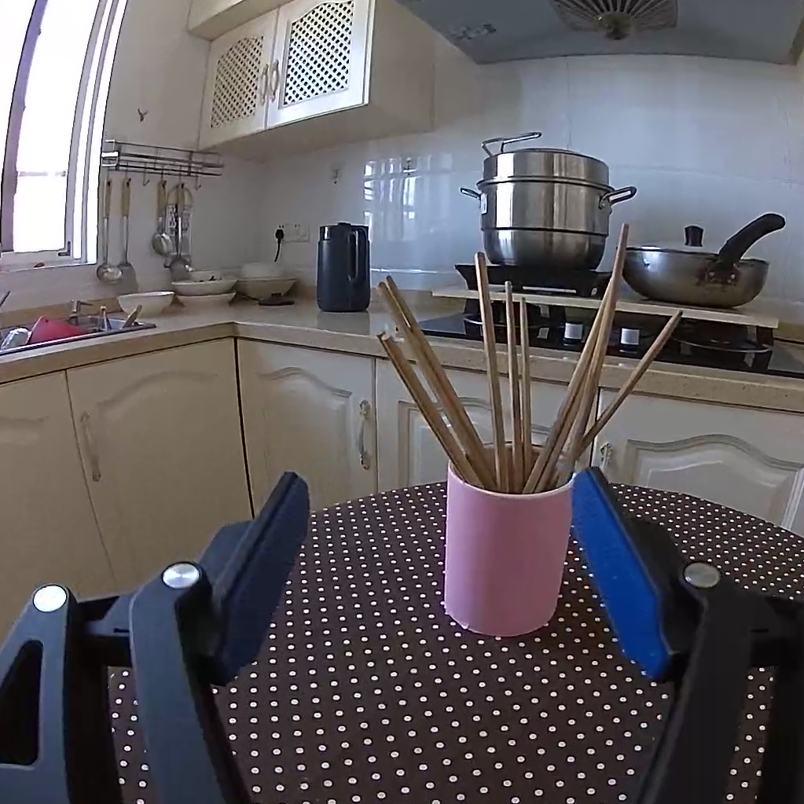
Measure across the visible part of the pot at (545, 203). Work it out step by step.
Physical size ≈ 28.7 cm
Edges: (480, 180), (606, 240)
Size in pixels = sqrt((606 - 480)^2 + (240 - 180)^2) = 140 px
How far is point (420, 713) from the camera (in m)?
0.215
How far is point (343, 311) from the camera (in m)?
1.254
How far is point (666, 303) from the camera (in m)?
0.829
